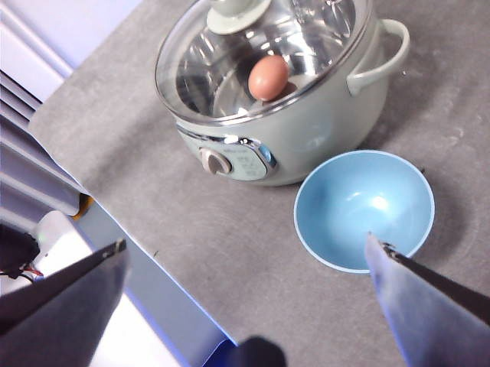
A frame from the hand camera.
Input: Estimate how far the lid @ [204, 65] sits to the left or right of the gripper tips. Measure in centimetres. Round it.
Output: For the lid @ [204, 65]: 6 cm to the left.
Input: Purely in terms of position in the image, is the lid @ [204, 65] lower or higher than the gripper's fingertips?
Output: In the image, the lid @ [204, 65] appears higher than the gripper's fingertips.
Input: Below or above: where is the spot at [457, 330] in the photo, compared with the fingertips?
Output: In the photo, the spot at [457, 330] is below the fingertips.
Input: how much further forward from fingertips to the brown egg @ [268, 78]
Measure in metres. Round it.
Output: Close to 0.30 m.
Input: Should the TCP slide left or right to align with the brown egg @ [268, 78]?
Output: Right, that's it.
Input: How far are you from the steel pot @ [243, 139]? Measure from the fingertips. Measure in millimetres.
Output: approx 207 mm
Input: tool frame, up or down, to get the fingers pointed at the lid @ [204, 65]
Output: For pointing at the lid @ [204, 65], the required vertical shift in gripper coordinates is up.
